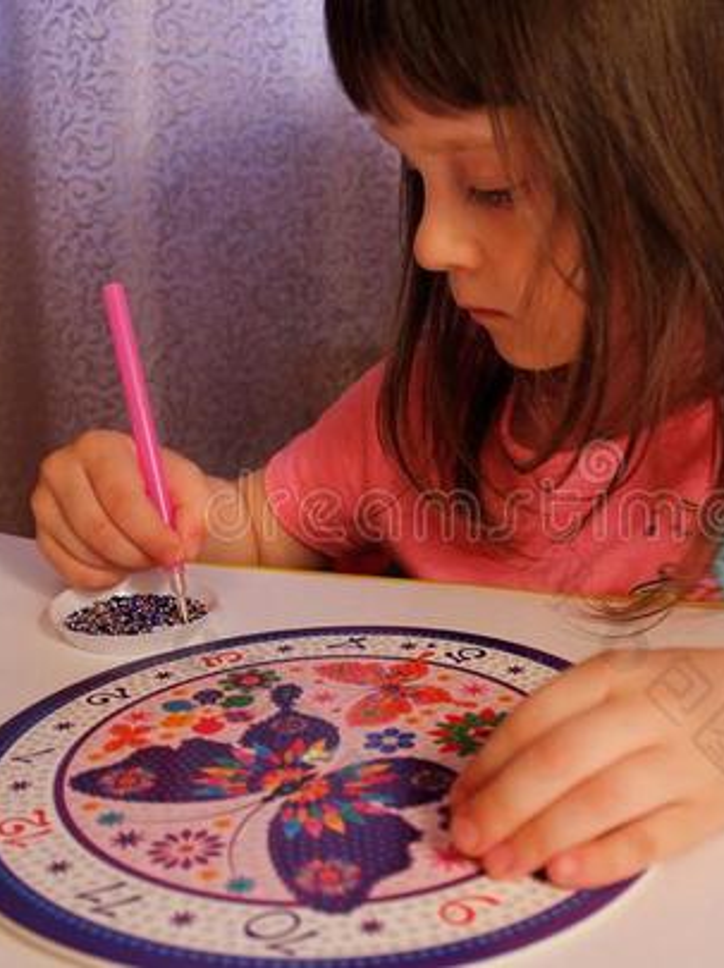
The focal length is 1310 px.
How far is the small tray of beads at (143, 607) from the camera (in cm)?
64.8
